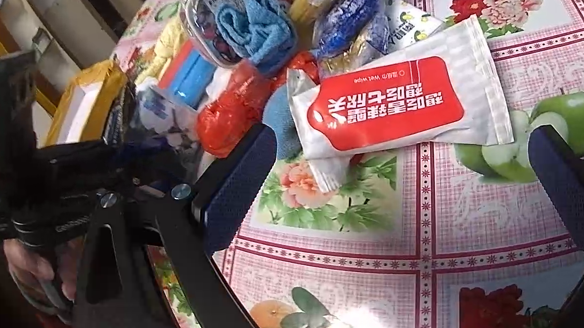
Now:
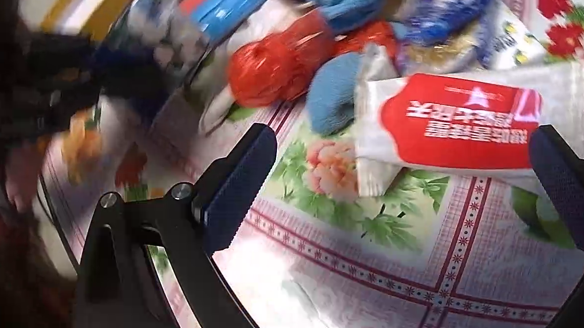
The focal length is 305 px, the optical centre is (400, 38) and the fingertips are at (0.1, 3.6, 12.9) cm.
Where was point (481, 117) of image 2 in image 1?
[392, 94]
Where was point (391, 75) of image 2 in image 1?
[310, 87]
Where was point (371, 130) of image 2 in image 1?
[306, 134]
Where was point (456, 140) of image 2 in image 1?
[375, 118]
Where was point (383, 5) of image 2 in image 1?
[297, 39]
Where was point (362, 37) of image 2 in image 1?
[289, 69]
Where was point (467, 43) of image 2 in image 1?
[362, 40]
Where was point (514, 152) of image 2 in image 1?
[433, 113]
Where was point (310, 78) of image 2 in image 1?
[260, 116]
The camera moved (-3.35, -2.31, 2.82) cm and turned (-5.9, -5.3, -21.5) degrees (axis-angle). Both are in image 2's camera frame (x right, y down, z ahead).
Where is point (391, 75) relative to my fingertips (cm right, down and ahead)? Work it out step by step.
Same point in image 1: (310, 87)
Lens distortion: small
With the camera's turn undone = (310, 87) rotated by (5.9, 5.3, 21.5) degrees = (334, 25)
Disparity in x = 334 − 391 = -57 px
Pixels from centre = 334 − 400 = -66 px
Depth = (focal length × move right − pixels from centre × move ahead) / disparity = (305 × (-3.35) − (-66) × 2.82) / (-57) = (-1021.75 − (-186.12)) / (-57) = -835.63 / (-57) = 14.7 cm
Right of the camera = (x − centre x) × depth / focal length = (391 − 400) × 14.7 / 305 = -0.4 cm
Down from the camera = (y − centre y) × depth / focal length = (75 − 38) × 14.7 / 305 = 1.8 cm
From the fingertips = (right, down, depth) − fingertips = (-0.4, 1.8, 14.7) − (0.1, 3.6, 12.9) = (-0.5, -1.8, 1.8) cm
Between the fingers? no
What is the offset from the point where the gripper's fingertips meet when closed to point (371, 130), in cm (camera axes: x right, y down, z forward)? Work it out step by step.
Same point in image 1: (306, 134)
Lens distortion: small
With the camera's turn undone = (306, 134) rotated by (5.9, 5.3, 21.5) degrees = (316, 65)
Disparity in y = 65 − 130 = -65 px
Pixels from centre = 65 − 38 = 27 px
Depth = (focal length × move down − pixels from centre × move ahead) / disparity = (305 × (-2.31) − 27 × 2.82) / (-65) = (-704.55 − 76.14) / (-65) = -780.69 / (-65) = 12.0 cm
Right of the camera ≈ -1.2 cm
Down from the camera ≈ 3.8 cm
From the fingertips = (right, down, depth) − fingertips = (-1.2, 3.8, 12.0) − (0.1, 3.6, 12.9) = (-1.3, 0.2, -0.9) cm
Between the fingers? yes
